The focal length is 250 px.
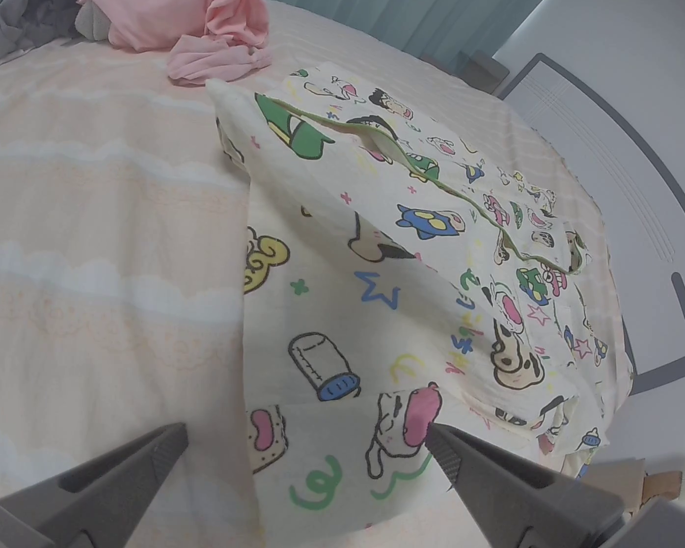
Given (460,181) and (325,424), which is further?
(460,181)

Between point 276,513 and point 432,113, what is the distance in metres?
0.547

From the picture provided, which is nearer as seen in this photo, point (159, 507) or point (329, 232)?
point (159, 507)

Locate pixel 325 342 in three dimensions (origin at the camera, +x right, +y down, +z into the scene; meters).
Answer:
(-0.007, 0.028, 0.102)

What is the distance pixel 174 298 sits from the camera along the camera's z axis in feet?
0.277

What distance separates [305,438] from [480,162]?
41.8 centimetres

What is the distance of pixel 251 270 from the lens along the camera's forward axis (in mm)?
105

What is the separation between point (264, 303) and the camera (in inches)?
3.96

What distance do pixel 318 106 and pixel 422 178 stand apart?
0.107 m

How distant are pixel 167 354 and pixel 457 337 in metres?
0.121

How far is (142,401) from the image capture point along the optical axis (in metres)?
0.062

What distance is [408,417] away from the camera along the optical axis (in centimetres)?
9.7

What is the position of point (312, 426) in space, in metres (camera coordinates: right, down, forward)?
(-0.010, 0.055, 0.082)

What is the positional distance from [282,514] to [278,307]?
80mm

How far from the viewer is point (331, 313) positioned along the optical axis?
110mm

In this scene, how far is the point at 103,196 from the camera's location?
3.46 inches

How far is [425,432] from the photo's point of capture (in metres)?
0.096

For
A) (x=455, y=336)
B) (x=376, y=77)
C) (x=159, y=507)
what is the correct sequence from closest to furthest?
(x=159, y=507), (x=455, y=336), (x=376, y=77)

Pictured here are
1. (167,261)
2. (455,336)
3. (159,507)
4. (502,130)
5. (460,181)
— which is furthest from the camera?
(502,130)

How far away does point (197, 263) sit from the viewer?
0.096 metres

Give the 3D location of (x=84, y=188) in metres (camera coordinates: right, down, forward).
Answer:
(-0.123, -0.047, 0.084)

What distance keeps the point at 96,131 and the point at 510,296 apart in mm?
342

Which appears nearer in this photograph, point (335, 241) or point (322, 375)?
point (322, 375)
